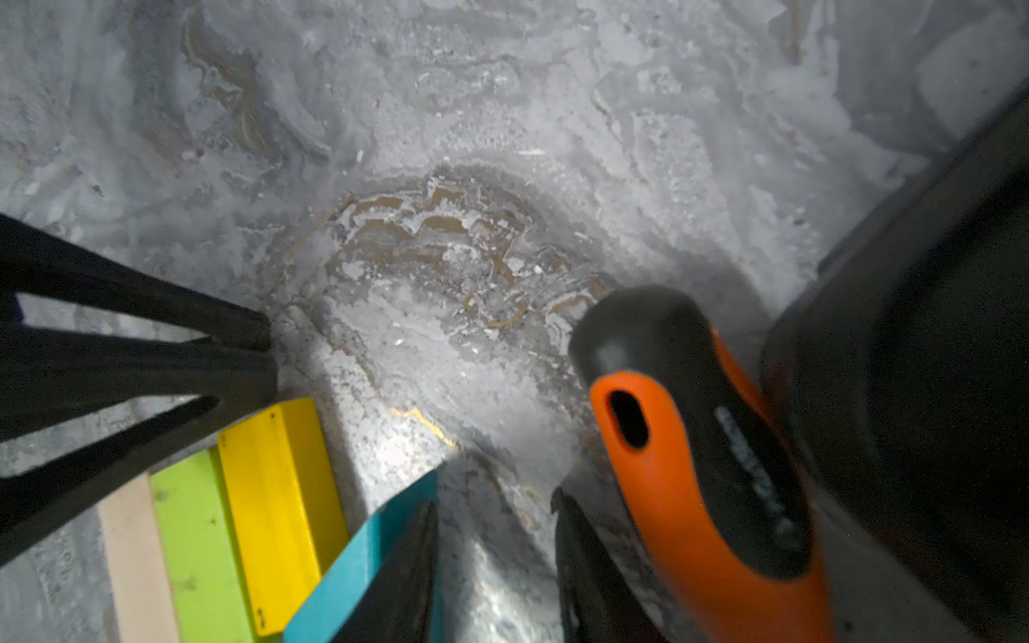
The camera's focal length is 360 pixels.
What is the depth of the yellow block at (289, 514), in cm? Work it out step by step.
Actual span ≈ 3.2 cm
Edge pixels: (235, 527), (339, 504)
Apparent span = √((339 - 235)² + (527 - 504)²) = 107 px
Depth = focal length × actual span / apparent span = 360 × 3.2 / 107 = 10.8 cm
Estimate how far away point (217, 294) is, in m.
0.135
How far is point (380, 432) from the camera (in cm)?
11.3
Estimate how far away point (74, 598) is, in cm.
14.6
